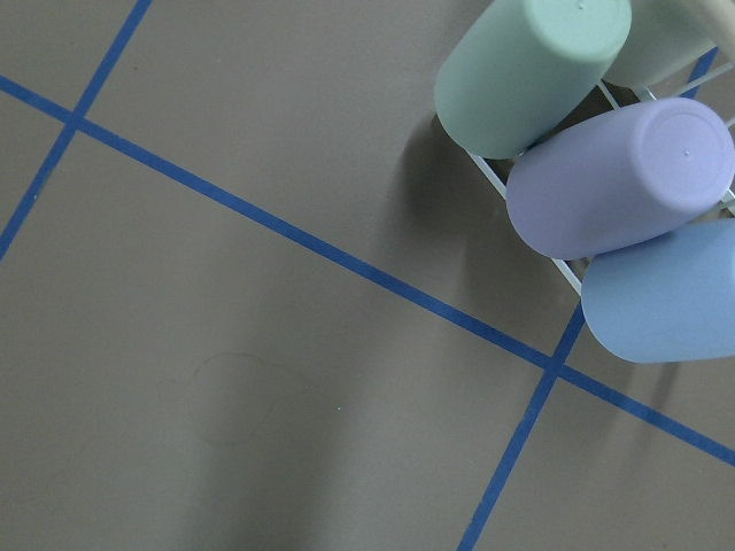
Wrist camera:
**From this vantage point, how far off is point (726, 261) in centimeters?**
23.5 centimeters

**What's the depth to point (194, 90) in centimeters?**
39.8 centimeters

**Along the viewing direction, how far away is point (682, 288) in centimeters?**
25.3 centimeters

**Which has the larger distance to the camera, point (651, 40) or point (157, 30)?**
point (157, 30)

